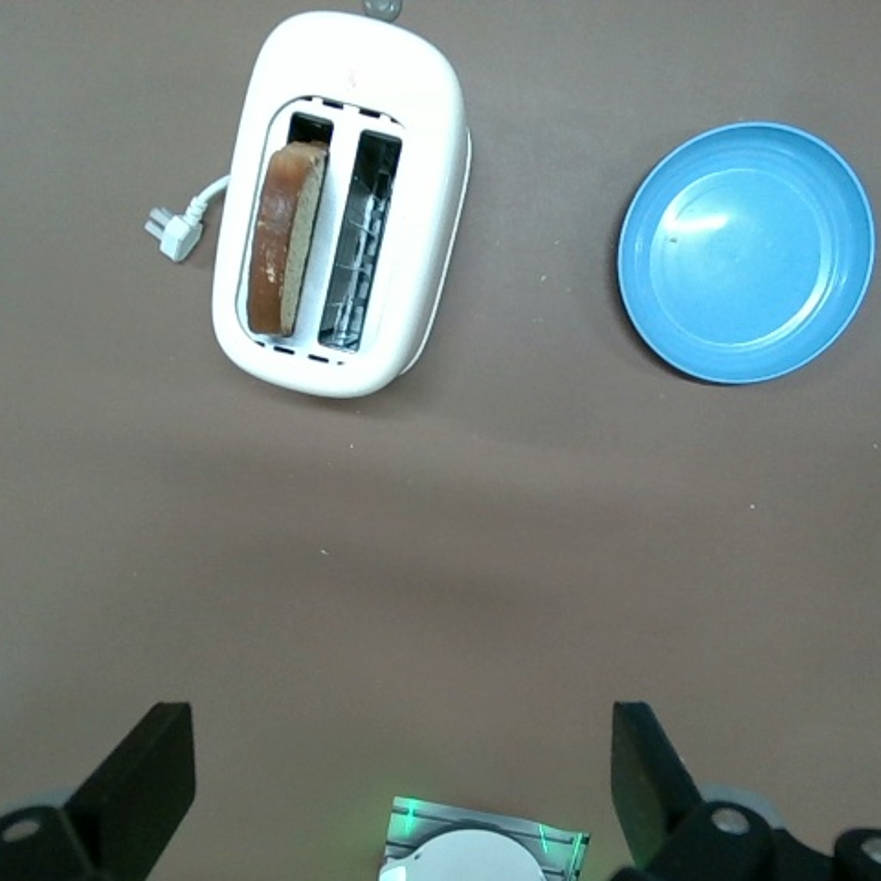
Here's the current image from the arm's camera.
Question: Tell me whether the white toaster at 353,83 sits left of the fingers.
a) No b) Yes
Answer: b) Yes

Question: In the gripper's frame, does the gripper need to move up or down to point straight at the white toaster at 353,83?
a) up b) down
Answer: a) up

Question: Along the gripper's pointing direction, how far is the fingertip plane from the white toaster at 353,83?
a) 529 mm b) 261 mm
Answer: b) 261 mm

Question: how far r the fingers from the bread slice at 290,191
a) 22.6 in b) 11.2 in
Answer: b) 11.2 in

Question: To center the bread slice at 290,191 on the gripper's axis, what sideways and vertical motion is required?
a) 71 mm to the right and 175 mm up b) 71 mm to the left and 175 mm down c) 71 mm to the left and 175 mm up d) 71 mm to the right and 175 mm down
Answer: c) 71 mm to the left and 175 mm up

